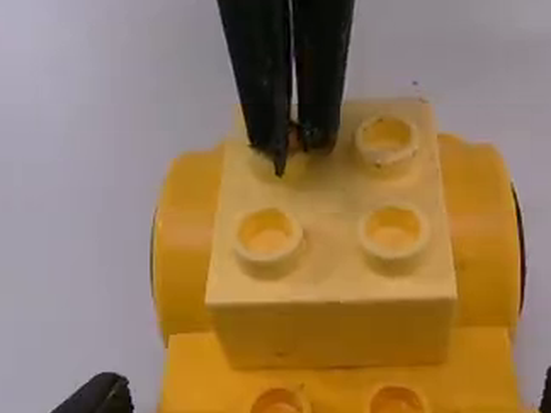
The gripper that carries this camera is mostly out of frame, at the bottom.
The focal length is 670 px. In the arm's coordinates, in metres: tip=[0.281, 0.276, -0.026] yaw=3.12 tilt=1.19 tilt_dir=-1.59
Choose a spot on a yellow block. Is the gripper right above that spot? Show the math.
Yellow block: pixel (330, 272)
Where the gripper would land: (347, 410)
Offset right in the image ~ -0.001 m
Offset up in the image ~ 0.008 m
Image right, in the arm's axes = (cos(yaw), sin(yaw)) = (cos(3.12), sin(3.12)) = (-1.000, 0.022)
Image up, in the arm's axes = (-sin(yaw), cos(yaw)) = (-0.022, -1.000)
Move = offset right * image right + offset up * image up = -0.001 * (-1.000, 0.022) + 0.008 * (-0.022, -1.000) = (0.001, -0.008) m
Target = tip + move = (0.281, 0.276) + (0.001, -0.008) = (0.282, 0.268) m
Distance to move = sqrt(0.001**2 + (-0.008)**2) = 0.008 m
Lined up (within 0.02 m)? 0.008 < 0.02, so yes
